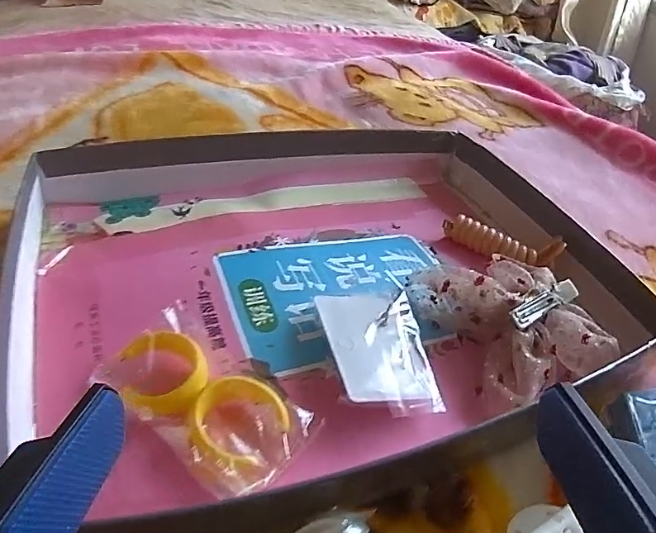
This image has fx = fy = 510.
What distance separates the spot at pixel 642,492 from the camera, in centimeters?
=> 6.6 centimeters
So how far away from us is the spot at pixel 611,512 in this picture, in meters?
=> 0.071 meters
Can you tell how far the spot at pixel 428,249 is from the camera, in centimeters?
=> 30.4 centimeters
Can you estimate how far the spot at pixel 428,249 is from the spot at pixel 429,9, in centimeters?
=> 145.4 centimeters
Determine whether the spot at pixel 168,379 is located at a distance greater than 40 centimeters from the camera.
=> nope
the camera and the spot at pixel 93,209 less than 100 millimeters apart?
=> nope
